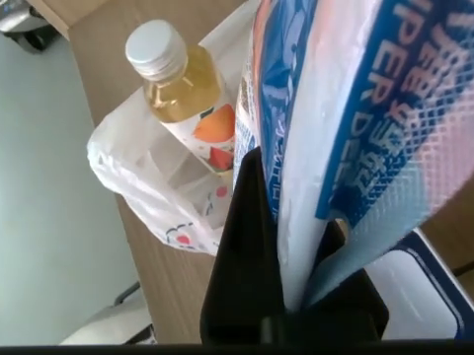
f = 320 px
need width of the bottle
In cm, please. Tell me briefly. I'd say 6.1 cm.
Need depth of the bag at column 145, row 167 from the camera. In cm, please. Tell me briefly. 28.8 cm or so.
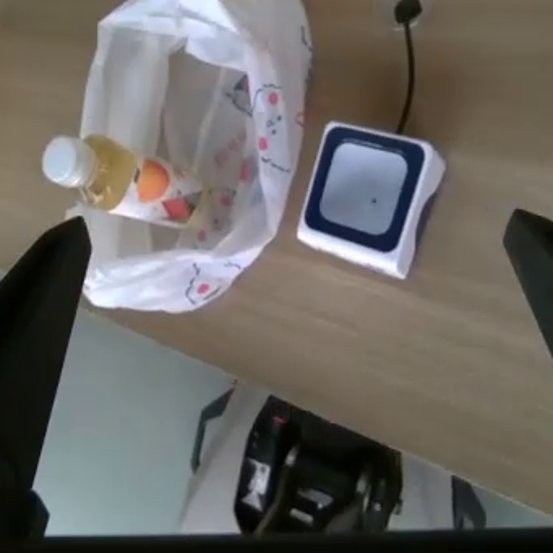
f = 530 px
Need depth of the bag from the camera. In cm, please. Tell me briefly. 48.8 cm or so.
